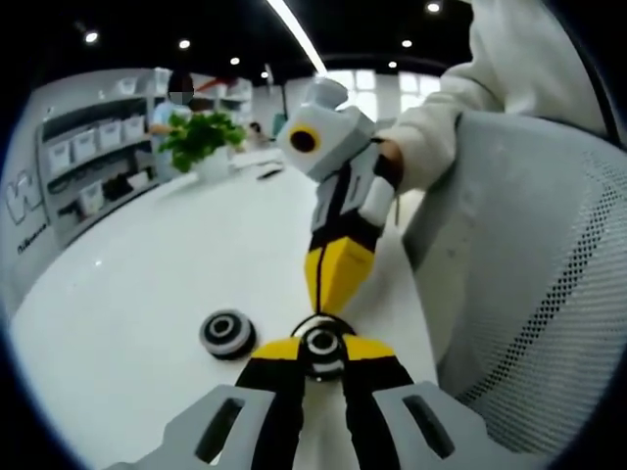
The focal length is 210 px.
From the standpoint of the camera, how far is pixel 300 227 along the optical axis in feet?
0.996

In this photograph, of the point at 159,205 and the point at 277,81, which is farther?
the point at 277,81

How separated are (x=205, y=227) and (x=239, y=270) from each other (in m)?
0.174

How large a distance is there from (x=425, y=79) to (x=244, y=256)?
5.715 metres

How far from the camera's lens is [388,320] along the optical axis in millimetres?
153

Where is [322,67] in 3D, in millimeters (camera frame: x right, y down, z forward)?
(100, -3931, 3516)

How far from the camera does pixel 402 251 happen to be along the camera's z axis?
0.234 metres

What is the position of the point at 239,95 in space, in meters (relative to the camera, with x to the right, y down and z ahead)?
(-1.618, -2.979, 3.299)

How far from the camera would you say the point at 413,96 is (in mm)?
3717

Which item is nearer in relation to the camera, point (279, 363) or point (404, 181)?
point (279, 363)

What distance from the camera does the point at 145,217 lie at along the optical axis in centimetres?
45.9

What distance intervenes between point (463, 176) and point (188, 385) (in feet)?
1.066

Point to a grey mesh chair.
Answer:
(529, 295)

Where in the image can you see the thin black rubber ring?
(315, 319)

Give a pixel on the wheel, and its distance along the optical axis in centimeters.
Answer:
[323, 343], 12.3 centimeters

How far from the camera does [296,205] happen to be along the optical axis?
386 millimetres

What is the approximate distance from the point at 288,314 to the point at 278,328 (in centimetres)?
1.6

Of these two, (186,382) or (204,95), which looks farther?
(204,95)

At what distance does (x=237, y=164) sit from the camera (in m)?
1.010

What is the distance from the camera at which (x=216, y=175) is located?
71.5cm
